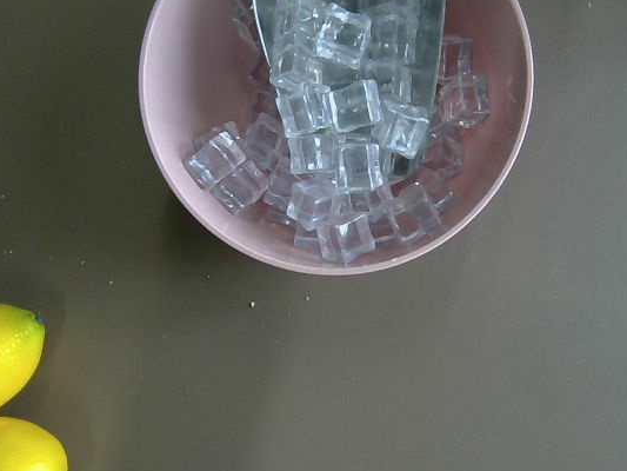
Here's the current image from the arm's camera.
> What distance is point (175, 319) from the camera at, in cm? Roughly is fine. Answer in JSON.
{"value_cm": 38}
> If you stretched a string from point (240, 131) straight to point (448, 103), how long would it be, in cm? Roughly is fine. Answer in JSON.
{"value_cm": 13}
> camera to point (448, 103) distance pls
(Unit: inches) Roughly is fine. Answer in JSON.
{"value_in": 12}
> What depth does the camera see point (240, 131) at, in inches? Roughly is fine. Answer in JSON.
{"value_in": 14}
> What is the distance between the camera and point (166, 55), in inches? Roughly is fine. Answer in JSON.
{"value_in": 12}
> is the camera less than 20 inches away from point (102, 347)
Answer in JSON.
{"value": true}
